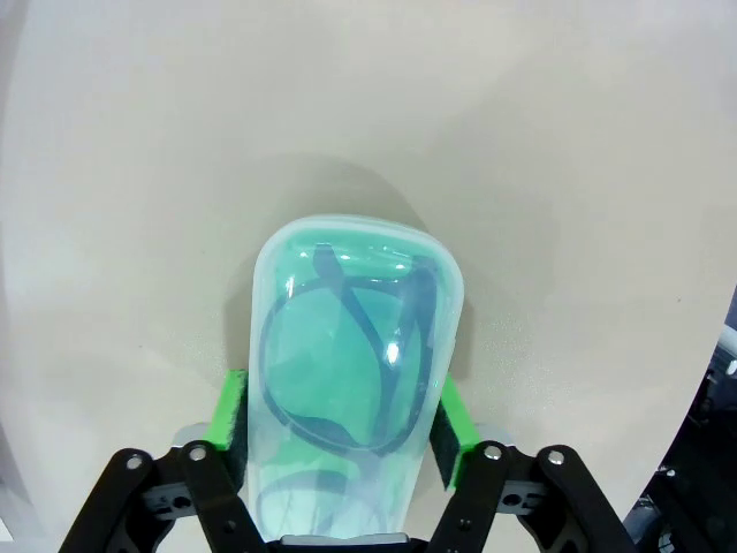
Between the surface at (151, 369) and the mint green case located at (351, 347), the distance is 9.2 cm.
The nearer to the camera, of the surface at (151, 369) and the mint green case located at (351, 347), is the mint green case located at (351, 347).
In camera coordinates, the surface at (574, 227) has a depth of 13.5 cm.
The estimated distance from the surface at (205, 250) to the surface at (101, 491) is 8.6 cm.
